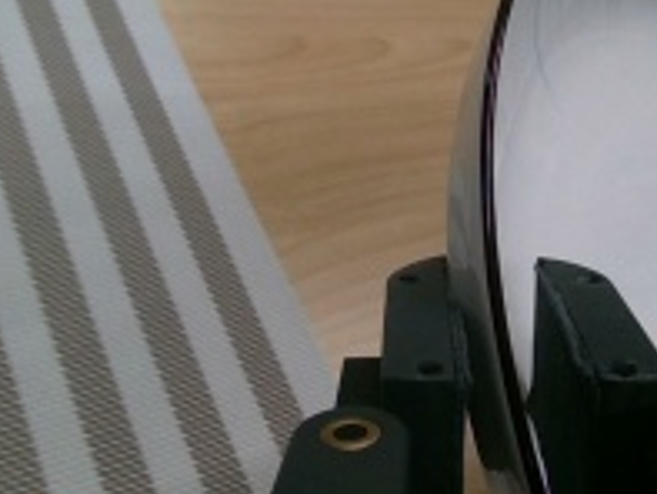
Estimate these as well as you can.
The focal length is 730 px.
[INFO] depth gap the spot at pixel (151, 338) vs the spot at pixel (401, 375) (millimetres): 137
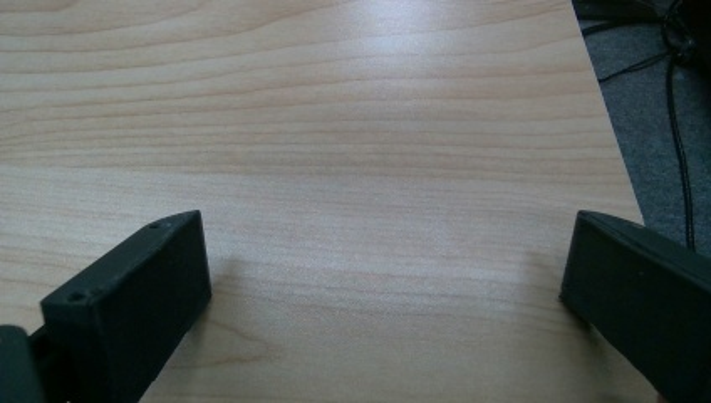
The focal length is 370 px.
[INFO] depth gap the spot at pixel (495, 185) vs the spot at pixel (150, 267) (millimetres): 46
